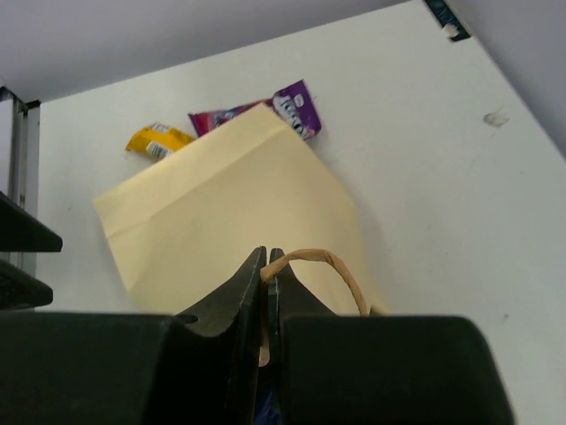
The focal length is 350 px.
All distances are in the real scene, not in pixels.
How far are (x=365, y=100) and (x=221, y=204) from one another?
0.928 ft

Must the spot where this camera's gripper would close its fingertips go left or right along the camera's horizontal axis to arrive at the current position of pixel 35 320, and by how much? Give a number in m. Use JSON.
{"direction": "left", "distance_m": 0.018}

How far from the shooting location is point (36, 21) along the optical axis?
0.50 meters

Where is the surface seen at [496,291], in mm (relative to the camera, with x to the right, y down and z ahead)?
(239, 83, 384)

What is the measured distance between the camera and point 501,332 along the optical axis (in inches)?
14.47

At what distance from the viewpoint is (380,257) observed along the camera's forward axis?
413mm

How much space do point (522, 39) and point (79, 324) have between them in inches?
23.91

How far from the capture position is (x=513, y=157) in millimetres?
449

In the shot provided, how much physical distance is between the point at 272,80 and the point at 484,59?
322 mm

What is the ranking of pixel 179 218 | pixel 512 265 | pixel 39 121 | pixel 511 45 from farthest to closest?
pixel 39 121 > pixel 511 45 > pixel 512 265 > pixel 179 218

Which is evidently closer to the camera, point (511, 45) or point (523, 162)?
point (523, 162)

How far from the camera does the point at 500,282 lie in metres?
0.39

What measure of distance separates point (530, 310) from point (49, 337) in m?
0.46

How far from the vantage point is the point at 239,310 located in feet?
0.27

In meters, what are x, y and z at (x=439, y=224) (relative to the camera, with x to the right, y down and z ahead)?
(0.192, 0.008, 0.422)

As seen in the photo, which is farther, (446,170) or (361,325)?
(446,170)

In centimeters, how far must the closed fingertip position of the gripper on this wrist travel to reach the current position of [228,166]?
24.8

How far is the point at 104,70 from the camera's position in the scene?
0.59m

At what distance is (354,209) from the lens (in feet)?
1.43

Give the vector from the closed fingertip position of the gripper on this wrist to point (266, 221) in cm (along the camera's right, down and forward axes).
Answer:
(-1.1, -1.2, 21.4)

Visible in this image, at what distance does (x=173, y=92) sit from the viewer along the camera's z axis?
54.9cm

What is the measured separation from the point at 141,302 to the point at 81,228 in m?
0.20

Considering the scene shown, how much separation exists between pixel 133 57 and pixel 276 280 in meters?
0.61

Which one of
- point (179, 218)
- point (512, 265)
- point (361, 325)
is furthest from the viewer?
point (512, 265)

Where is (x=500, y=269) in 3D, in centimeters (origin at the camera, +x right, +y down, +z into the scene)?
(25.0, 5.9, 39.3)

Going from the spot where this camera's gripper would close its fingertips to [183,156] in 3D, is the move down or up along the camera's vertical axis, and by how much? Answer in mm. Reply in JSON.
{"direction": "up", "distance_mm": 86}
